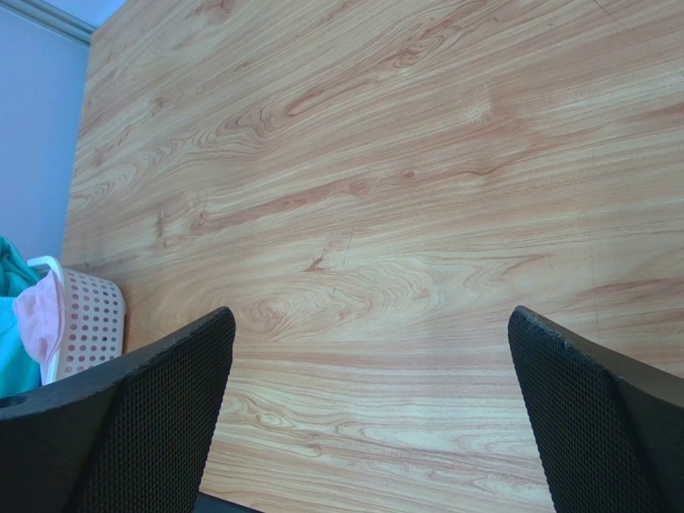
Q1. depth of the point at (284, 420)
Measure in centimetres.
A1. I'd estimate 38.7 cm.

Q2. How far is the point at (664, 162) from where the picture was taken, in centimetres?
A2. The point at (664, 162) sits about 22.8 cm away.

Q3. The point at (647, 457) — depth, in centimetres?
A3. Close to 6.9 cm.

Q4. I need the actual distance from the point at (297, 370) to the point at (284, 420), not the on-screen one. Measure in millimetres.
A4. Straight line: 43 mm.

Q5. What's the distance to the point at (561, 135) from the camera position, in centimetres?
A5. 26.7 cm or so.

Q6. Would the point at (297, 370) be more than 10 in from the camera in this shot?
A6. Yes

